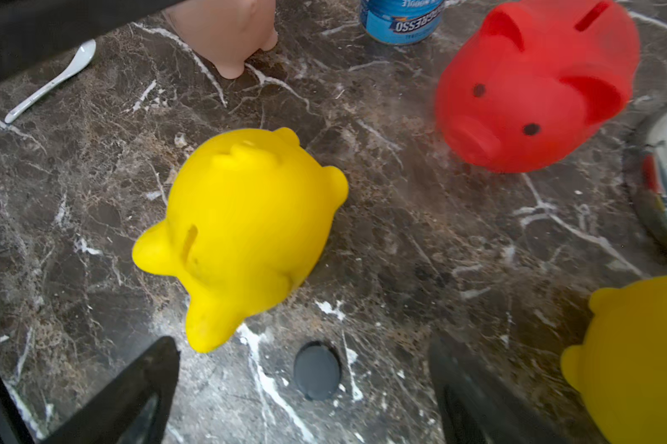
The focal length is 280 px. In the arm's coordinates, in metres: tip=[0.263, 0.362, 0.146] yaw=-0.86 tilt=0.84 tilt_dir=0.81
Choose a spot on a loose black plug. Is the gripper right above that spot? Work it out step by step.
Loose black plug: at (317, 370)
Going straight down, the gripper lands at: (322, 327)
Offset right in the image ≈ -0.004 m
Offset up in the image ≈ -0.027 m
Image right, in the arm's axes = (cos(yaw), sin(yaw)) = (cos(-0.86), sin(-0.86)) = (0.652, -0.758)
Image up, in the arm's axes = (-sin(yaw), cos(yaw)) = (0.758, 0.652)
Move = offset right × image right + offset up × image up = -0.004 × (0.652, -0.758) + (-0.027) × (0.758, 0.652) = (-0.023, -0.015) m
Target = tip + move = (0.263, 0.362) + (-0.023, -0.015) = (0.240, 0.347) m
Distance to move = √((-0.023)² + (-0.015)²) = 0.027 m
Lined up (within 0.02 m)? 0.027 ≥ 0.02, so no
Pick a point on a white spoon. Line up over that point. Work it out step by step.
White spoon: at (53, 79)
Going straight down, the gripper lands at: (322, 327)
Offset right in the image ≈ -0.298 m
Offset up in the image ≈ 0.233 m
Image right, in the arm's axes = (cos(yaw), sin(yaw)) = (cos(-0.86), sin(-0.86)) = (0.652, -0.758)
Image up, in the arm's axes = (-sin(yaw), cos(yaw)) = (0.758, 0.652)
Move = offset right × image right + offset up × image up = -0.298 × (0.652, -0.758) + 0.233 × (0.758, 0.652) = (-0.018, 0.378) m
Target = tip + move = (0.263, 0.362) + (-0.018, 0.378) = (0.245, 0.740) m
Distance to move = √((-0.018)² + 0.378²) = 0.378 m
Lined up before the move (within 0.02 m)? 0.378 ≥ 0.02, so no
